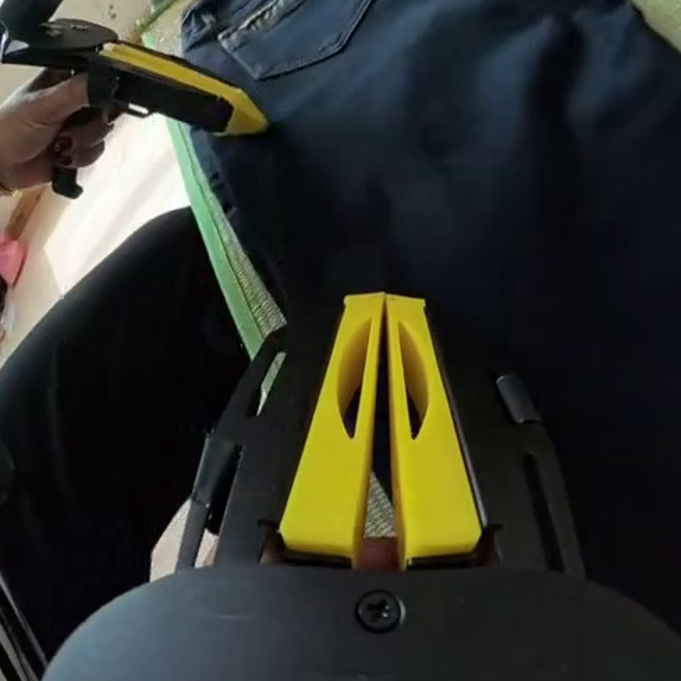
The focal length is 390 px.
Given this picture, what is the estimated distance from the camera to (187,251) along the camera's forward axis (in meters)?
0.30

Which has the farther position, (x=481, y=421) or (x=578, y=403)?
(x=578, y=403)

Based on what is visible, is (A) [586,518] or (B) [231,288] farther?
(B) [231,288]

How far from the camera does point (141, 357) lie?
0.28 metres

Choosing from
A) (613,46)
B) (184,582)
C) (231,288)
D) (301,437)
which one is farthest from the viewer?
(231,288)

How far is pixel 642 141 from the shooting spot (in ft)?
0.45

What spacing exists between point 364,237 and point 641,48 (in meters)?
0.20

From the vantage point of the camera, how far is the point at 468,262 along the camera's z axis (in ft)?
0.59

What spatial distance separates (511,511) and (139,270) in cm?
31.1

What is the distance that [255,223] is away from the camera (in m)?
0.24

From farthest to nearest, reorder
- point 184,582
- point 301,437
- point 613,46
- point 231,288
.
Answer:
point 231,288, point 613,46, point 301,437, point 184,582

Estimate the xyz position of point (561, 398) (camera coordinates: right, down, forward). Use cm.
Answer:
(9.7, 2.7, 15.6)

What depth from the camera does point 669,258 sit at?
5.22 inches

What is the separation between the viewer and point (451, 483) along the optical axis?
0.226 feet

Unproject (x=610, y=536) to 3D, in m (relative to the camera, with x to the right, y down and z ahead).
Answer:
(0.118, 0.092, 0.139)

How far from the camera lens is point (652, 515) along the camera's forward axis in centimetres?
13.0

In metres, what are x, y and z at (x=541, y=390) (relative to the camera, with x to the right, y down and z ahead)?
(0.089, 0.024, 0.161)

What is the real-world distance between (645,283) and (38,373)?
0.40 meters

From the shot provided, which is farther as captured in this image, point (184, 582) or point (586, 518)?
point (586, 518)

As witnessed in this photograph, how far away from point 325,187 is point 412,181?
0.06m

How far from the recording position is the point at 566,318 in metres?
0.16

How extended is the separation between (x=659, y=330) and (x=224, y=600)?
0.18m

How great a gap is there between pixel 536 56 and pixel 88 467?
1.318ft
